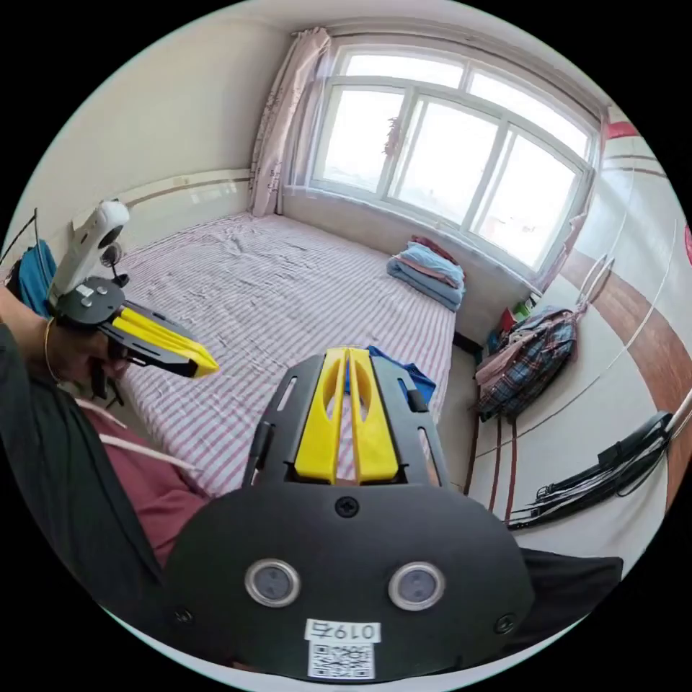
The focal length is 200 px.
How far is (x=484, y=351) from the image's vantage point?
183.5cm

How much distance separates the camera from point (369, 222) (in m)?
1.687

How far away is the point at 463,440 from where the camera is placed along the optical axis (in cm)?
125.6

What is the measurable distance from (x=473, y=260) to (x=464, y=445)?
1.518 metres

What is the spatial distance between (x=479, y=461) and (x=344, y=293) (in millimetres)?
1388

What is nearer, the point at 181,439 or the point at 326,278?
the point at 181,439

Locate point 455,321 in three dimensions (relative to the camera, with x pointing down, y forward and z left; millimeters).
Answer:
(-296, 1843, -1100)

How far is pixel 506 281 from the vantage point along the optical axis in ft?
4.618

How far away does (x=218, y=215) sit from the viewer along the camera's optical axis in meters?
1.611

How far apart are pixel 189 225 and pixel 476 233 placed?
2.802 meters

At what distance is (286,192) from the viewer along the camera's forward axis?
5.884 feet

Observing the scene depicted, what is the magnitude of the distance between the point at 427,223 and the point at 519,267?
98.2 cm

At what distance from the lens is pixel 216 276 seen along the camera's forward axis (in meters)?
1.033

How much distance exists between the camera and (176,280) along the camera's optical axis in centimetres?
93.2

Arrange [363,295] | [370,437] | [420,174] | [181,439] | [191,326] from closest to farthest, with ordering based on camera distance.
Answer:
[370,437]
[181,439]
[191,326]
[363,295]
[420,174]

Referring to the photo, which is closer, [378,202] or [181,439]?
[181,439]

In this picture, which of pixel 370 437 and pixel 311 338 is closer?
pixel 370 437

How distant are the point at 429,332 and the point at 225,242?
65.51 inches

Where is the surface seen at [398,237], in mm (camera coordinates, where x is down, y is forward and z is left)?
(-1048, 1660, -480)

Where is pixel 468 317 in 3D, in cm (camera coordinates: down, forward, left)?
(-33.4, 177.4, -120.7)

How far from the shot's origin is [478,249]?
145.2 centimetres

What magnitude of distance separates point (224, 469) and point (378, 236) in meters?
2.021

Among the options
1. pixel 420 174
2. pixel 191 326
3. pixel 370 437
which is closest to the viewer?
pixel 370 437
